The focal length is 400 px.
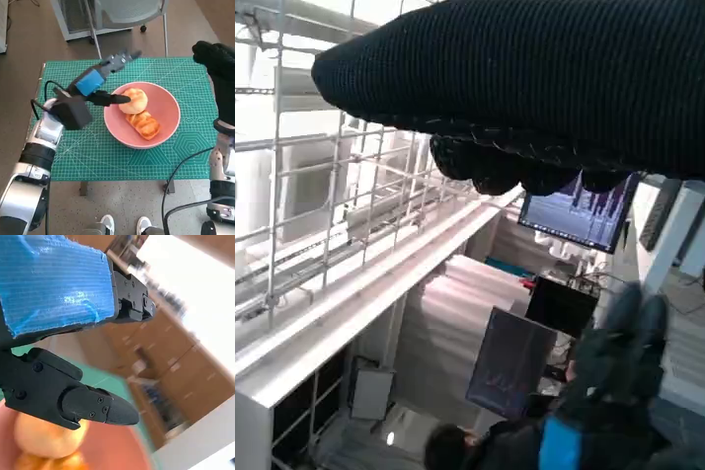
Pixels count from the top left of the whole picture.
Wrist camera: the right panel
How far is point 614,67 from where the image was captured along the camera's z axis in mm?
63

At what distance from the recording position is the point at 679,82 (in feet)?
0.196

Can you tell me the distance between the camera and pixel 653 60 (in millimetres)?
61

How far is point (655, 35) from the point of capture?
0.198 feet

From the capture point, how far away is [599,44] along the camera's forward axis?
2.51 inches

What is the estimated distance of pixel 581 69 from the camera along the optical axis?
66mm
